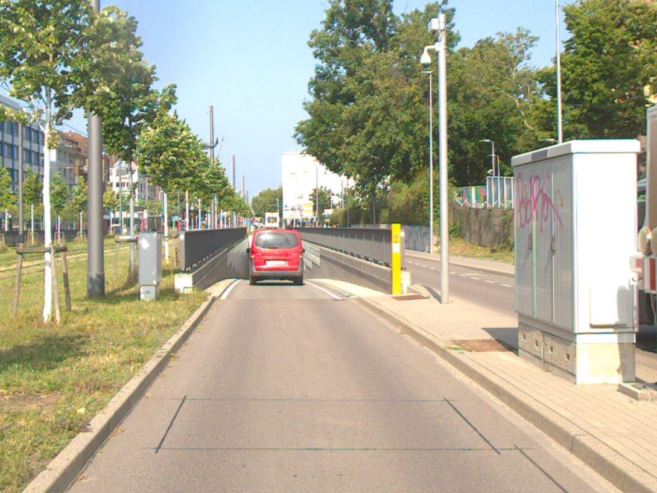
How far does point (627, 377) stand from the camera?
9050mm

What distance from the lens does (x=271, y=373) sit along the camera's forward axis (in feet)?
35.1

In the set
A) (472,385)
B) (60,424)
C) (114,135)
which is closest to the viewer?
(60,424)

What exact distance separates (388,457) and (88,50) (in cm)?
1071

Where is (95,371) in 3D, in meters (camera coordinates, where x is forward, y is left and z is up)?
(9.46, 2.28, -1.16)

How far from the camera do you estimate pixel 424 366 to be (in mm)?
11343

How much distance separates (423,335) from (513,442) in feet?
21.4

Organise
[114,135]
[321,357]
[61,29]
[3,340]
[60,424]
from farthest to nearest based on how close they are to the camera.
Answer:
[114,135], [61,29], [3,340], [321,357], [60,424]

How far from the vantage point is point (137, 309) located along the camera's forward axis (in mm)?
18061

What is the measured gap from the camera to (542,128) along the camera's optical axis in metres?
66.4

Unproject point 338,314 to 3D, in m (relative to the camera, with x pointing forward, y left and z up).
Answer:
(19.35, -0.20, -1.28)

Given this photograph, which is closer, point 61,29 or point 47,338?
point 47,338

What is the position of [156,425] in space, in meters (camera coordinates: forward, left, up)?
(7.75, 1.37, -1.35)

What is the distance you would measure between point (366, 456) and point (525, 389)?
2.70 m

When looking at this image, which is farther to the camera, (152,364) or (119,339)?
(119,339)

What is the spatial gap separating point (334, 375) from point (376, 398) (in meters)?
1.50

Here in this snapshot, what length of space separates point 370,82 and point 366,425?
73.3 metres

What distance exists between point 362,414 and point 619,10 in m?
65.8

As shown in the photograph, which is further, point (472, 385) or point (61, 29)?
point (61, 29)

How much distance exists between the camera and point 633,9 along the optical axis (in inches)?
2711

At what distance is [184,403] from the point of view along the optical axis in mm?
8816

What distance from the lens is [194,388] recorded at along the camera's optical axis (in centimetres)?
948

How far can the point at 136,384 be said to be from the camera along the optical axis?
29.6ft
